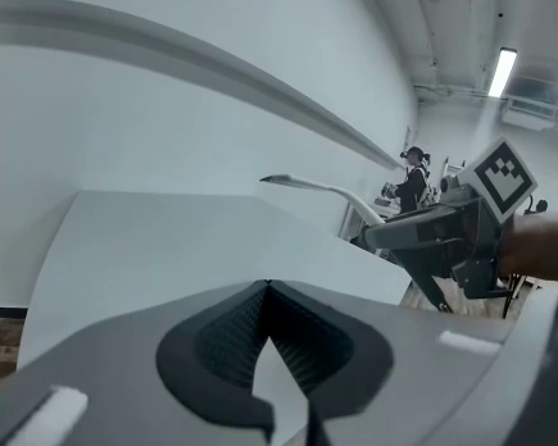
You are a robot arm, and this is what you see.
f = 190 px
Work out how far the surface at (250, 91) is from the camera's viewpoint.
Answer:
About 0.976 m from the camera.
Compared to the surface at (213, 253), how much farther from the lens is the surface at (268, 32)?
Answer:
That's about 0.256 m.
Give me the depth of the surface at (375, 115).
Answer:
I'd say 2.045 m.
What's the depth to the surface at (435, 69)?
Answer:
2.258 m from the camera.
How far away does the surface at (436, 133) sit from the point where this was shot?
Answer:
It's about 3.631 m away.
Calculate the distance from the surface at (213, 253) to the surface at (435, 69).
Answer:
Looks like 4.394 m.
